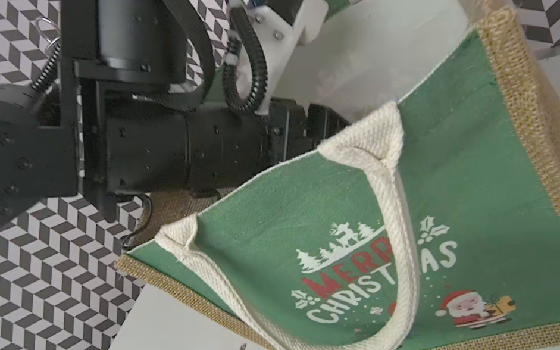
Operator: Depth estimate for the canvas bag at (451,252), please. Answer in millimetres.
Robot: 253 mm
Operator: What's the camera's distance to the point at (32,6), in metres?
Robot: 0.663 m
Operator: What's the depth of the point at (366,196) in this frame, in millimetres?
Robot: 214 mm
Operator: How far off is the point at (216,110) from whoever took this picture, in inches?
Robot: 10.4 in
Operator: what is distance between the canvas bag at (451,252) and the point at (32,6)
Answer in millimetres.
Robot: 744 mm
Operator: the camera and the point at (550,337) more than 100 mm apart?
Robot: Yes
